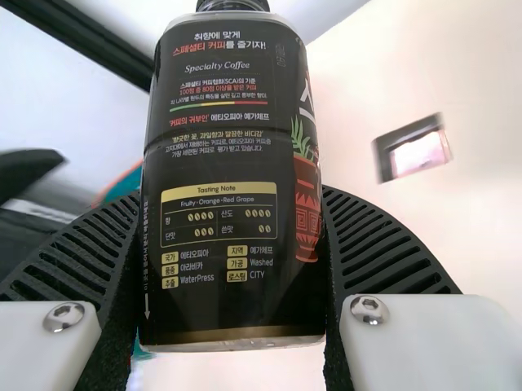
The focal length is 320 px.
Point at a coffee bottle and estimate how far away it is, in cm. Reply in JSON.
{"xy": [232, 178], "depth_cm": 8.8}
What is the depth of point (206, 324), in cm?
8.0
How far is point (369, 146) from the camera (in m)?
0.327
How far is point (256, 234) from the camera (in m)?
0.085
